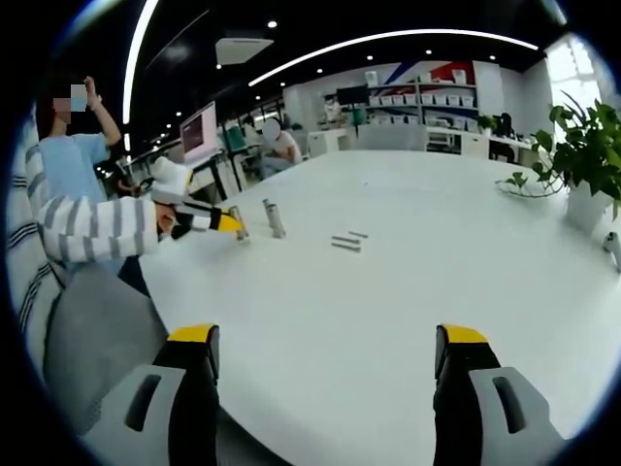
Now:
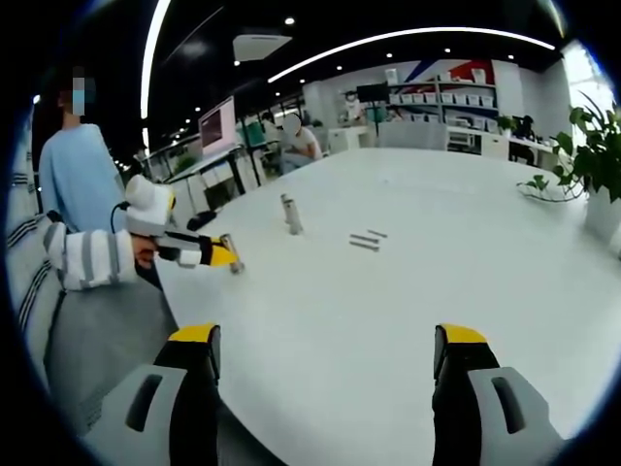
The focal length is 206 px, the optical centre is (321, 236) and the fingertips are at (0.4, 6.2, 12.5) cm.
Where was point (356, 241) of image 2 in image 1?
[338, 243]
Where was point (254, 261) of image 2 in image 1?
[240, 265]
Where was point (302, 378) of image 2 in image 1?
[294, 376]
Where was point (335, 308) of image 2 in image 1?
[321, 307]
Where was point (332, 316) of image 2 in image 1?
[319, 316]
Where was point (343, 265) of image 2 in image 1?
[327, 266]
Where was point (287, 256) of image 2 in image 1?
[272, 260]
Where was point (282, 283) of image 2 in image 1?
[269, 286]
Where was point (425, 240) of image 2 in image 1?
[406, 239]
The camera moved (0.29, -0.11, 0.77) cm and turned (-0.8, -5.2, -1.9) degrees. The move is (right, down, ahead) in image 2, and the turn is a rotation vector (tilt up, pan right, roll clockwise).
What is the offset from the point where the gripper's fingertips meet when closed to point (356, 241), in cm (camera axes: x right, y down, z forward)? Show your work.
Match in image 1: (338, 243)
Lens distortion: small
Without the rotation = (338, 243) rotated by (0.8, 5.2, 1.9) degrees = (357, 241)
Shift in x = 357 - 356 = 1 px, too small to triangulate
Depth ≈ 33.1 cm
Right of the camera = (x - centre x) × depth / focal length = (356 - 321) × 33.1 / 206 = 5.6 cm
Down from the camera = (y - centre y) × depth / focal length = (241 - 236) × 33.1 / 206 = 0.8 cm
Offset = (right, down, depth) - fingertips = (5.6, 0.8, 33.1) - (0.4, 6.2, 12.5) = (5.2, -5.4, 20.6) cm
Between the fingers? no
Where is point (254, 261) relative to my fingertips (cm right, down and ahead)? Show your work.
Match in image 1: (240, 265)
Lens distortion: small
Without the rotation = (240, 265) rotated by (0.8, 5.2, 1.9) degrees = (260, 259)
Shift in x = 260 - 254 = 6 px, too small to triangulate
Depth ≈ 33.8 cm
Right of the camera ≈ -11.4 cm
Down from the camera ≈ 4.3 cm
Offset = (right, down, depth) - fingertips = (-11.4, 4.3, 33.8) - (0.4, 6.2, 12.5) = (-11.8, -1.9, 21.3) cm
Between the fingers? no
